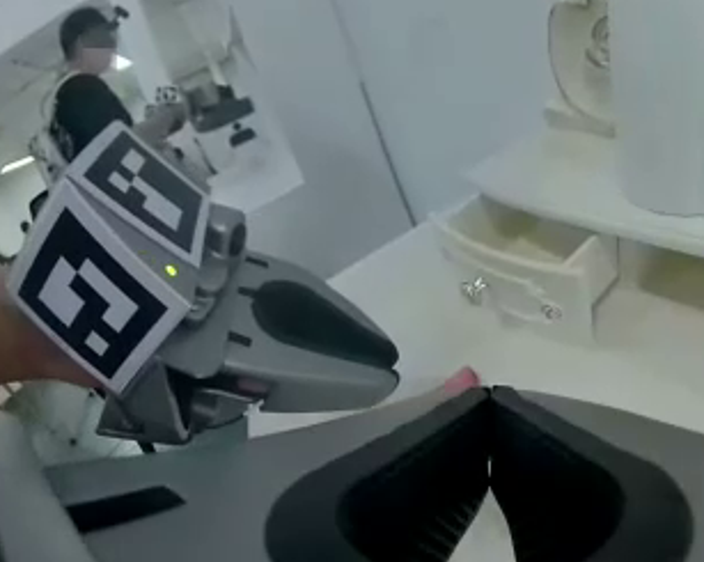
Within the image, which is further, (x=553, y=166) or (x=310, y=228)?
(x=310, y=228)

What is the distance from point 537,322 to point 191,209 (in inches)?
8.83

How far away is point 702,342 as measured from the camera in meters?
0.155

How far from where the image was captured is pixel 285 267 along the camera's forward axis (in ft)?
0.785

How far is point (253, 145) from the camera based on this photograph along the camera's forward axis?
7.405ft

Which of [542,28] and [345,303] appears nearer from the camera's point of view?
[345,303]

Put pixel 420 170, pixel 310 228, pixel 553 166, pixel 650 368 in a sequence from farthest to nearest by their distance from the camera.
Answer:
1. pixel 310 228
2. pixel 420 170
3. pixel 553 166
4. pixel 650 368

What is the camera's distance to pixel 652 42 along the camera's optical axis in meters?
0.104

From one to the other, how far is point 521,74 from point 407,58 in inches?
12.58

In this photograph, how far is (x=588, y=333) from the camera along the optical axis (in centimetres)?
20.2

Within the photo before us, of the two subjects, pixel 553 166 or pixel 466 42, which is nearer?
pixel 553 166

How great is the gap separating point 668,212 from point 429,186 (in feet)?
2.339

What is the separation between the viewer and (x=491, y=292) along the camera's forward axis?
0.831 ft

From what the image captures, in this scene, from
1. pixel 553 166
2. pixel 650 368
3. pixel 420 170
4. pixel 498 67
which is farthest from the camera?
pixel 420 170

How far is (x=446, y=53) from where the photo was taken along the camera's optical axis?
18.53 inches

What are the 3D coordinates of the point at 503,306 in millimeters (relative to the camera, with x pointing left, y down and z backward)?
(-113, 22, -251)

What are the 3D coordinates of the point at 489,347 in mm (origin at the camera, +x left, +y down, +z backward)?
(-105, 56, -262)

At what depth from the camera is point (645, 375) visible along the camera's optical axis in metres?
0.171

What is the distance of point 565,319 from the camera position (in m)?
0.204

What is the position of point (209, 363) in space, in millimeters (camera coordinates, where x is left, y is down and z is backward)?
(61, 35, -156)

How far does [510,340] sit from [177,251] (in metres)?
0.228

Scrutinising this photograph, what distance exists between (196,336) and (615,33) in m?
0.269

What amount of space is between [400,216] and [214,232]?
929 mm
